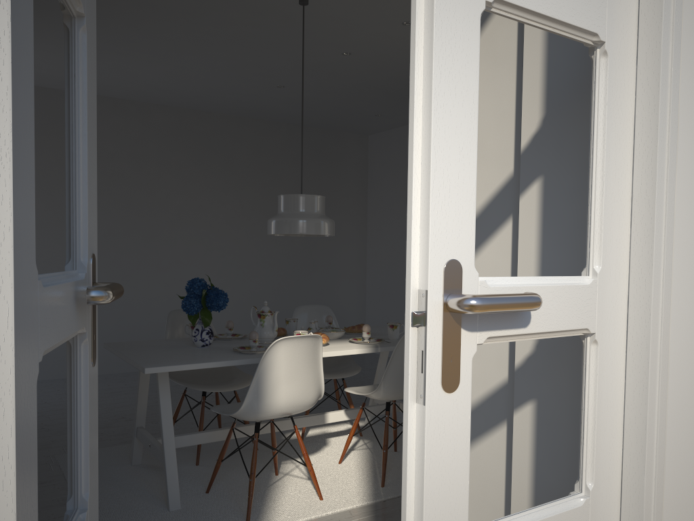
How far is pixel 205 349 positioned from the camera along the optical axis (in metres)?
3.02

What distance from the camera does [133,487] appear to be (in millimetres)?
2907

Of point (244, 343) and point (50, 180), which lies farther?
point (50, 180)

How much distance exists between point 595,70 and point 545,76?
33 cm

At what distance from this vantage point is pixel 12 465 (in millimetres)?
595

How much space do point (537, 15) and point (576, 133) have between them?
43 cm

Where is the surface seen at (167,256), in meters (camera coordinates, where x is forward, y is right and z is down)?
(5.89, -1.77, -0.27)

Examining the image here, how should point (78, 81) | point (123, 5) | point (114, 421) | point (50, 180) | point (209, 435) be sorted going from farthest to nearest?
point (50, 180), point (114, 421), point (123, 5), point (209, 435), point (78, 81)

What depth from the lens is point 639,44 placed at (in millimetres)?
1220

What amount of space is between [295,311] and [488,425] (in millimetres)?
2474

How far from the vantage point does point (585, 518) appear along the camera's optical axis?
1.20 metres

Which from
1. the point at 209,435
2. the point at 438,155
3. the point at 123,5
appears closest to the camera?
the point at 438,155

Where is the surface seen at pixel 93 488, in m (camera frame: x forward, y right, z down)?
(1.17, -0.49, 0.40)

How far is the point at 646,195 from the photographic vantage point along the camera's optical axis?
121cm

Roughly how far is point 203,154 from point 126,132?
76 cm

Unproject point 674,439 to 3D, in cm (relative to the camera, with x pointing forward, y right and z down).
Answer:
(127, 69, 33)

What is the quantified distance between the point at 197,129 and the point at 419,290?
5.51m

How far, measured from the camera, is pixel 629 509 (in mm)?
1251

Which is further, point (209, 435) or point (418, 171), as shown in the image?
point (209, 435)

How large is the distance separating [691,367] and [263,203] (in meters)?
5.49

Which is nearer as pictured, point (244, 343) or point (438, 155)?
point (438, 155)

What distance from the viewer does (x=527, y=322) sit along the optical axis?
108 cm

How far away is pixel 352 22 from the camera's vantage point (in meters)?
3.69
